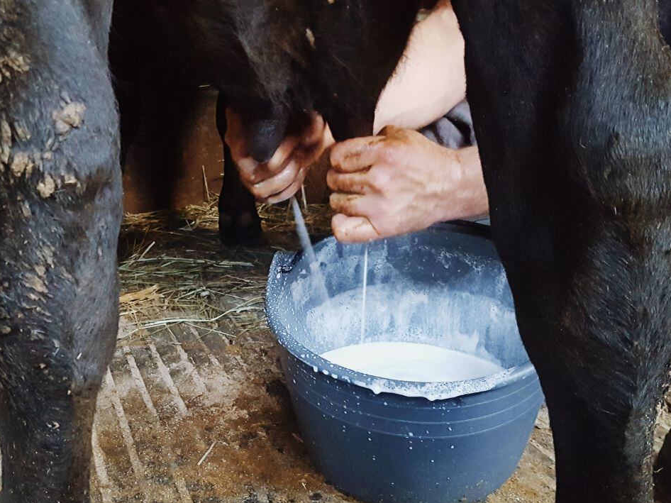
Input: what is distance of the bucket rim near [375, 379] to the camera
Output: about 108.6 cm
Input: What distance is the gray plastic bucket near [400, 415] from the camera at?
Output: about 111.4 cm
Input: Could you estimate how far the point at [661, 74] is from the camera?
Output: about 82.3 cm
